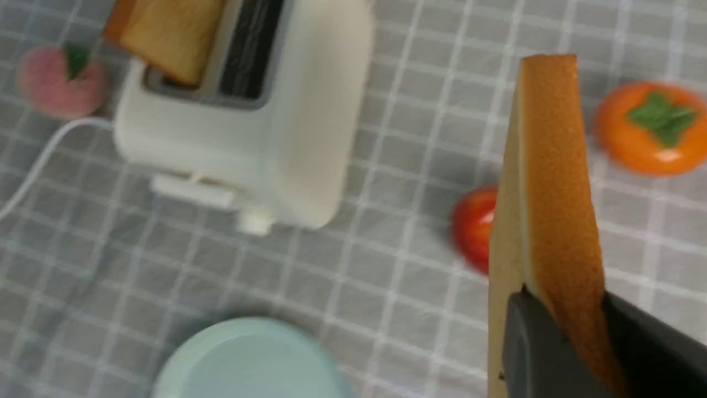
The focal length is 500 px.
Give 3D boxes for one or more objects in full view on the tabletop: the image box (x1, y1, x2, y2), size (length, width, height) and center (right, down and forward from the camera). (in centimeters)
- pink fruit: [17, 44, 108, 119], [7.0, 6.0, 8.2], [-28.2, -10.9, 52.3] cm

